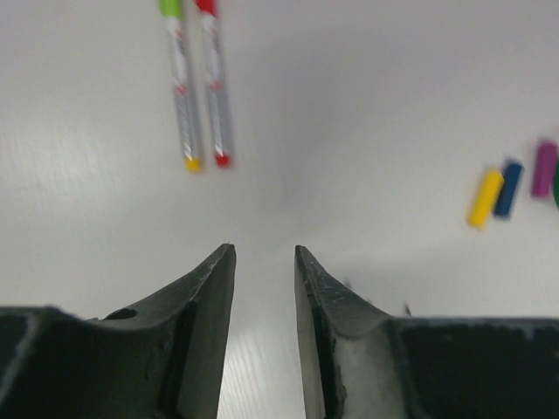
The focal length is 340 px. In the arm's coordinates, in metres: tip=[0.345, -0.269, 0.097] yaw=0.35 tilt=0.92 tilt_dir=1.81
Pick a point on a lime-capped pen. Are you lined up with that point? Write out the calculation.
Lime-capped pen: pixel (179, 54)
Where the gripper would land if lowered vertically: (265, 245)
Offset right in the picture ≈ -0.056 m
Offset up in the picture ≈ 0.123 m
Picture right, in the arm's axes = (cos(yaw), sin(yaw)) = (cos(0.35), sin(0.35)) = (0.939, 0.343)
Picture up, in the arm's axes = (-sin(yaw), cos(yaw)) = (-0.343, 0.939)
Move = offset right * picture right + offset up * picture up = -0.056 * (0.939, 0.343) + 0.123 * (-0.343, 0.939) = (-0.095, 0.096) m
New position = tip + move = (0.345, -0.269) + (-0.095, 0.096) = (0.250, -0.173) m
Distance to move = sqrt((-0.095)^2 + 0.096^2) = 0.135 m
Lined up (within 0.02 m)? 0.135 >= 0.02, so no
